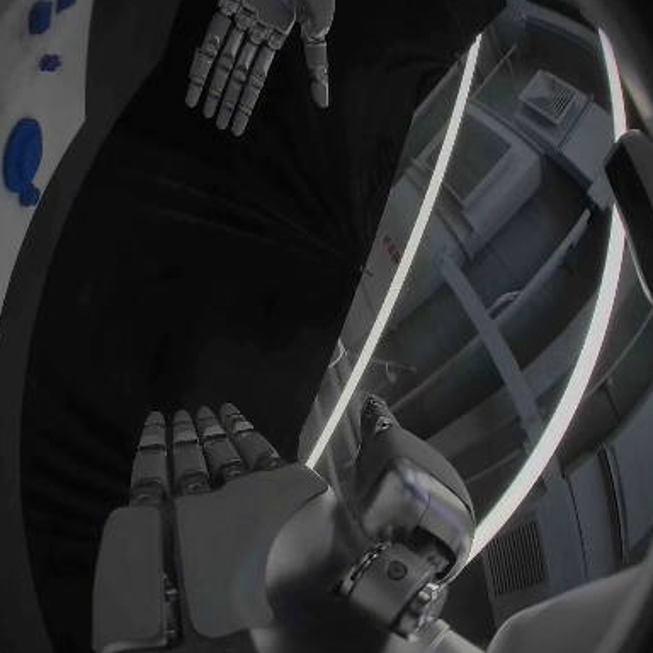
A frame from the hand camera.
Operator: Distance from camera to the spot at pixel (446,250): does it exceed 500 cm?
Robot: nope
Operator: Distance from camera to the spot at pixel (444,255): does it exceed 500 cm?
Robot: nope
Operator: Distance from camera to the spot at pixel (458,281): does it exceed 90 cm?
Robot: yep
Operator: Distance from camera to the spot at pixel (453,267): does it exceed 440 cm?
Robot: nope
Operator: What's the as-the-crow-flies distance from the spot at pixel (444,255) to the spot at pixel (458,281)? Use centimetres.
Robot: 24.5
